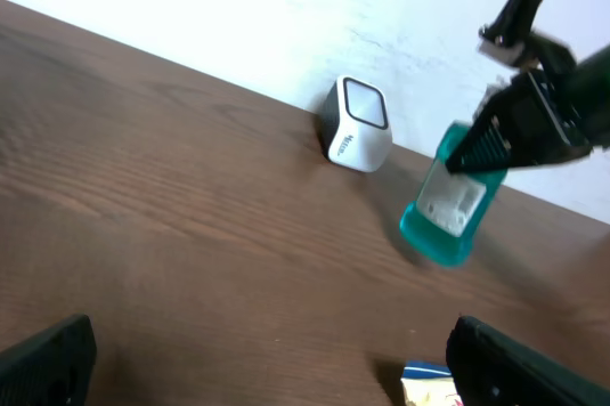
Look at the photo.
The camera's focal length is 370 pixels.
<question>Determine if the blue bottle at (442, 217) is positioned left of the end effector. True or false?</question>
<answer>false</answer>
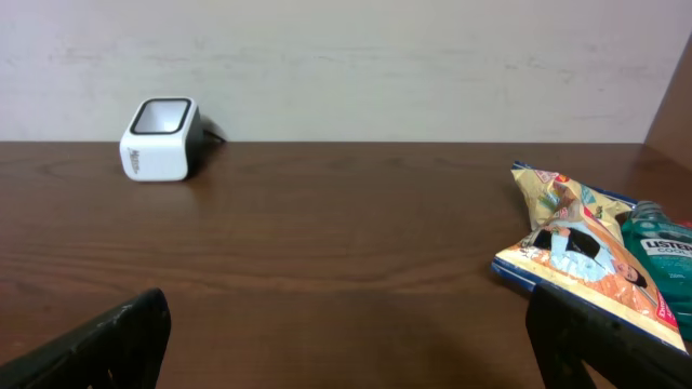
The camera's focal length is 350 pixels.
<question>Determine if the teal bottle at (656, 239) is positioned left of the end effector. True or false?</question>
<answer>false</answer>
